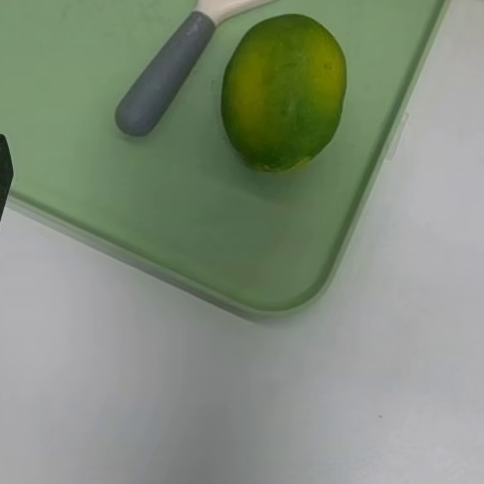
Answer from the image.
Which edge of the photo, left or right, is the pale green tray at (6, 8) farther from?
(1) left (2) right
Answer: 2
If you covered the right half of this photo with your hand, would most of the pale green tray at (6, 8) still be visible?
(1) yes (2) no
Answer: 1
